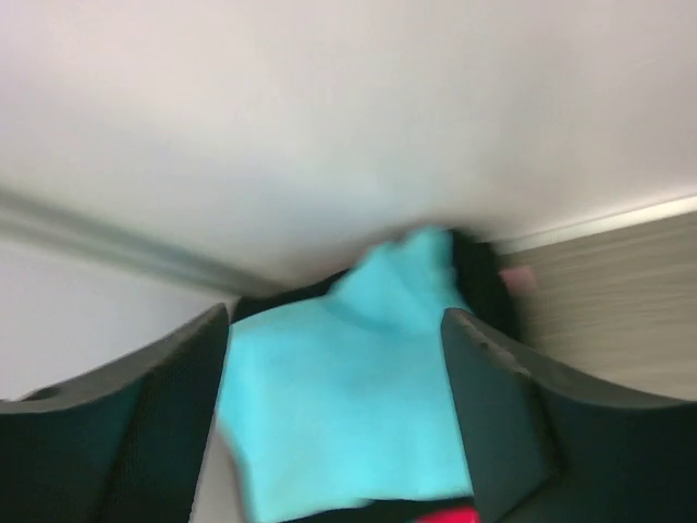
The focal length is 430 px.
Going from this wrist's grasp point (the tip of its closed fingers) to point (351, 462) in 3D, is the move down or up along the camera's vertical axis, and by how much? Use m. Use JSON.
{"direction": "down", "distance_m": 0.105}

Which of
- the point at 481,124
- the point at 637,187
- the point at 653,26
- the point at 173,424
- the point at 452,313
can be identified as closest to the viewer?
the point at 173,424

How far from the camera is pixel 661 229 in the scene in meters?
0.33

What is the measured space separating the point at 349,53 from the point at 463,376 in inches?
6.09

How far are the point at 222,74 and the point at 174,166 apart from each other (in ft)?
0.30

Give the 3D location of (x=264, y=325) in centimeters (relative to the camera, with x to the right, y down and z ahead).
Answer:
(-7.4, 5.3, 36.9)

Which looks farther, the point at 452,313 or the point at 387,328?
the point at 387,328

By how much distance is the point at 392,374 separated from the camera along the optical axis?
0.977 ft

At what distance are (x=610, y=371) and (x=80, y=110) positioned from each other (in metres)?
0.39

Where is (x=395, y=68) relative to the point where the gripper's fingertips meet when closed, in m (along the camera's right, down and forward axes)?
(0.026, -0.114, 0.060)

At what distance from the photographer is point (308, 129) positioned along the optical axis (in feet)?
0.82

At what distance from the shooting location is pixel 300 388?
1.009ft

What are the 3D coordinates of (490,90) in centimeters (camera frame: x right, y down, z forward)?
(7.5, -9.1, 22.5)

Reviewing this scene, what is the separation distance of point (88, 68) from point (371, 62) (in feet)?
0.44

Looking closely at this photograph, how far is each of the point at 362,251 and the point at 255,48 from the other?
9.57 inches

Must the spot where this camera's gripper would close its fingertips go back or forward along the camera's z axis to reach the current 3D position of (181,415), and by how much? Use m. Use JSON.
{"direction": "back", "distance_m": 0.047}

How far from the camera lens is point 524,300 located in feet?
1.23

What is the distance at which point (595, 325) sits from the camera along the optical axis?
13.26 inches

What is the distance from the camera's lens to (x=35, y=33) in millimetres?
184

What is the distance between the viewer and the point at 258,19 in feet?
0.59

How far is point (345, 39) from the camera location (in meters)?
0.19

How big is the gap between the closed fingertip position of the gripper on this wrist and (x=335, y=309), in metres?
0.21

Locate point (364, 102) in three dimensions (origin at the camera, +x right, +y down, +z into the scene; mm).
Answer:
(8, -87, 231)

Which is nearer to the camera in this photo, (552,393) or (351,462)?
(552,393)

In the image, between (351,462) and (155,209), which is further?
(155,209)

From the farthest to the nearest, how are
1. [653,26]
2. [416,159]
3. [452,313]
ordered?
1. [416,159]
2. [653,26]
3. [452,313]

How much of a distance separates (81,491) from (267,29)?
18.4 cm
